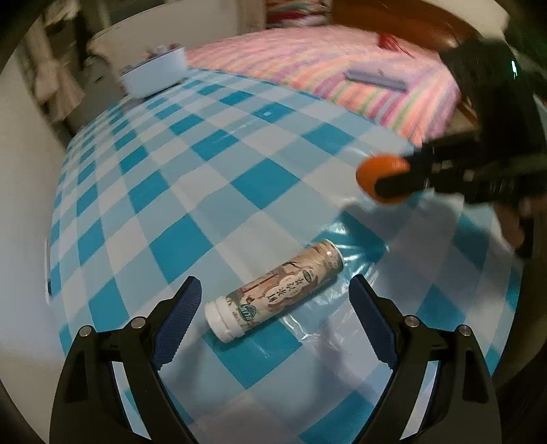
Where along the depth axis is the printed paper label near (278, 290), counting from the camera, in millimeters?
131 mm

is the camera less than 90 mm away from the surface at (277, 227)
No

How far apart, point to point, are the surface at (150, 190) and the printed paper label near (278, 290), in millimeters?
213 mm

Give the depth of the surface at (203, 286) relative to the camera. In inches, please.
7 in

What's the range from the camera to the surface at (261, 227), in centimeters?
19 cm

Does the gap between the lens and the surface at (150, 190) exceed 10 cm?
Yes

